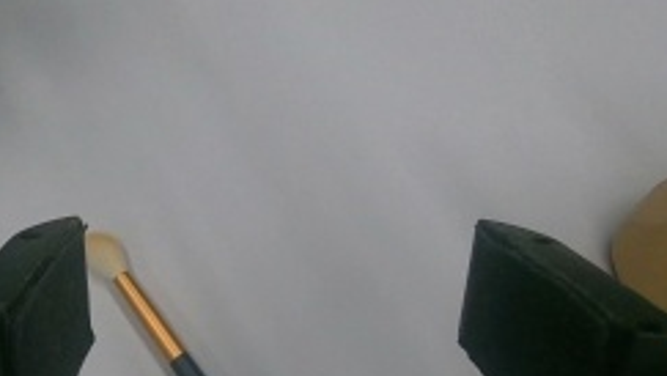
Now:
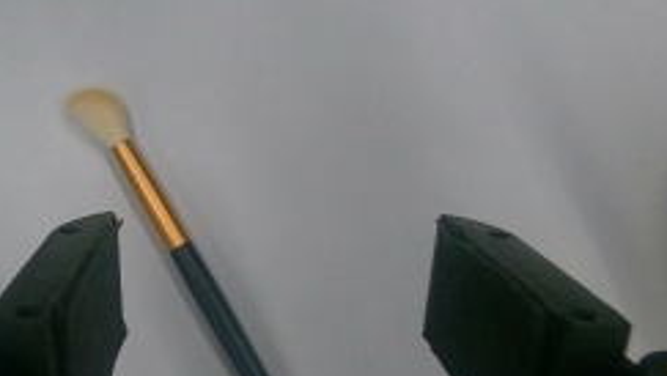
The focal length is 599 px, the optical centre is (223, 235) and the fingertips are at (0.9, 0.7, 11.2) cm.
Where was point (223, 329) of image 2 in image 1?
out of view
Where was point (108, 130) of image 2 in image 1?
[109, 264]
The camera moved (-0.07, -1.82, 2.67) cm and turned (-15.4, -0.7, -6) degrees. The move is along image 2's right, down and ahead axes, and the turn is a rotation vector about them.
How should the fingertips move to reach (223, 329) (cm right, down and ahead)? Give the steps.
Match in image 1: out of view, so can't triangulate
Depth by eye ≈ 17.2 cm
Right of the camera = (x - centre x) * depth / focal length = (223 - 223) * 17.2 / 599 = 0.0 cm
Down from the camera = (y - centre y) * depth / focal length = (329 - 235) * 17.2 / 599 = 2.7 cm
From the fingertips = (right, down, depth) - fingertips = (0.0, 2.7, 17.2) - (0.9, 0.7, 11.2) = (-0.9, 2.0, 6.0) cm
Between the fingers? no
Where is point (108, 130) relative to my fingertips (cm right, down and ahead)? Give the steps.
Match in image 1: (109, 264)
Lens distortion: small
With the camera's turn undone = (109, 264) rotated by (15.4, 0.7, 6) degrees = (120, 89)
Disparity in y = 89 - 130 = -41 px
Pixels from centre = 89 - 235 = -146 px
Depth = (focal length * move down - pixels from centre * move ahead) / disparity = (599 * (-1.82) - (-146) * 2.67) / (-41) = (-1090.18 - (-389.82)) / (-41) = -700.36 / (-41) = 17.1 cm
Right of the camera = (x - centre x) * depth / focal length = (108 - 223) * 17.1 / 599 = -3.3 cm
Down from the camera = (y - centre y) * depth / focal length = (130 - 235) * 17.1 / 599 = -3.0 cm
From the fingertips = (right, down, depth) - fingertips = (-3.3, -3.0, 17.1) - (0.9, 0.7, 11.2) = (-4.2, -3.7, 5.9) cm
Between the fingers? no
